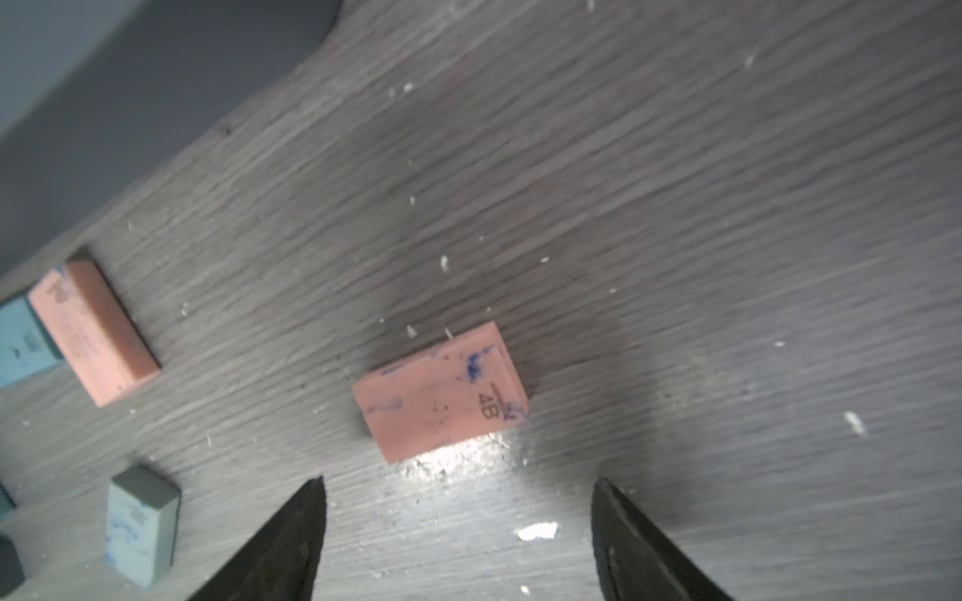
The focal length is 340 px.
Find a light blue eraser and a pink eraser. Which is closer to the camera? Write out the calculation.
Light blue eraser: pixel (142, 495), depth ≈ 13.5 cm
Pink eraser: pixel (449, 395), depth ≈ 9.0 cm
Comparison: 9.0 < 13.5
Answer: pink eraser
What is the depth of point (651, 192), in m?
0.077
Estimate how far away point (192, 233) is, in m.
0.108
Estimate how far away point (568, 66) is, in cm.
7.5
